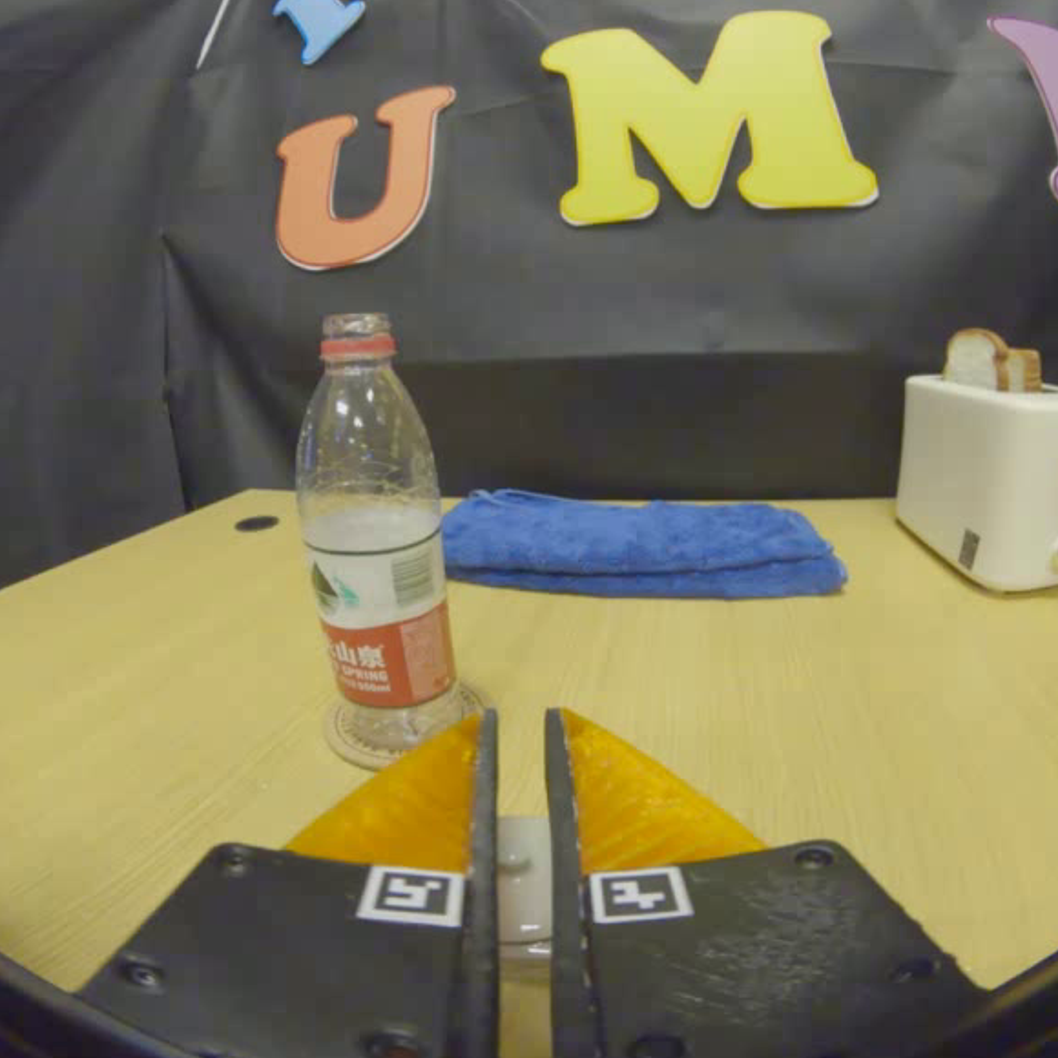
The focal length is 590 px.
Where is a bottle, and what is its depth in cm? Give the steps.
Position in the image: (362, 458)
Edges: (305, 546), (439, 527)
Apparent size = √((439 − 305)² + (546 − 527)²) = 135 px
Physical size ≈ 5.6 cm
Depth = focal length × physical size / apparent size = 590 × 5.6 / 135 = 24.5 cm
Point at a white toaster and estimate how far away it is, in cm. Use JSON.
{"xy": [1002, 495], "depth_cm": 31.4}
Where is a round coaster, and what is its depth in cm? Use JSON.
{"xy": [369, 756], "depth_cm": 24.8}
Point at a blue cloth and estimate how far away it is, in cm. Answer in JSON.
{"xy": [531, 540], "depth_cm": 50.1}
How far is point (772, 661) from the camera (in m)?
0.317
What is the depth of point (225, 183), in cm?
83.5
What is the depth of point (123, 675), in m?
0.315
